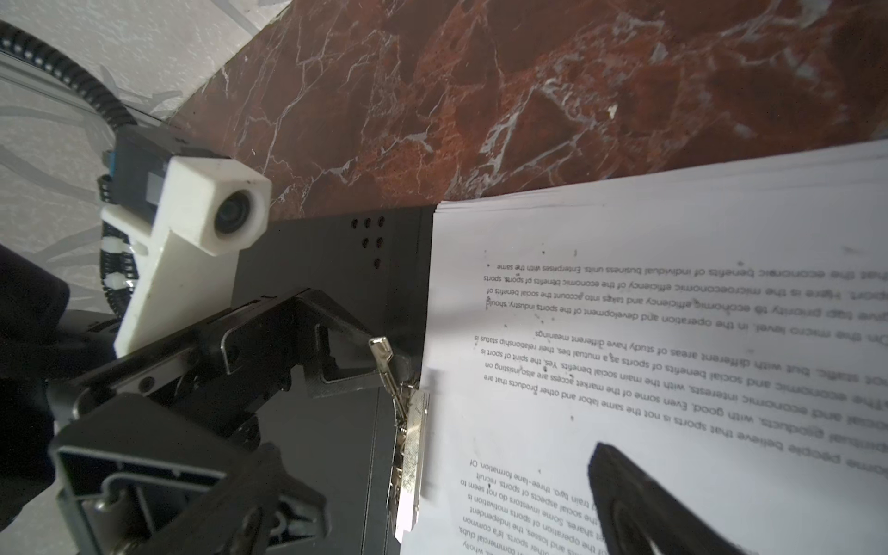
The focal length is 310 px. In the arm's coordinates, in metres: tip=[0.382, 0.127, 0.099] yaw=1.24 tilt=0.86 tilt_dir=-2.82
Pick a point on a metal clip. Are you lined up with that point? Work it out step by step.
Metal clip: pixel (411, 399)
Going straight down, the gripper lands at: (522, 408)
Gap right in the picture ≈ -0.065 m
Gap up in the picture ≈ 0.000 m
Picture right, in the arm's axes = (cos(yaw), sin(yaw)) = (cos(1.24), sin(1.24)) = (0.325, 0.946)
Picture up, in the arm's axes = (-sin(yaw), cos(yaw)) = (-0.946, 0.325)
Move = gap right × picture right + gap up × picture up = -0.065 × (0.325, 0.946) + 0.000 × (-0.946, 0.325) = (-0.021, -0.061) m
New position = tip + move = (0.382, 0.127) + (-0.021, -0.061) = (0.361, 0.066) m
Length of the move = √((-0.021)² + (-0.061)²) = 0.065 m
Lined up (within 0.02 m)? 0.065 ≥ 0.02, so no
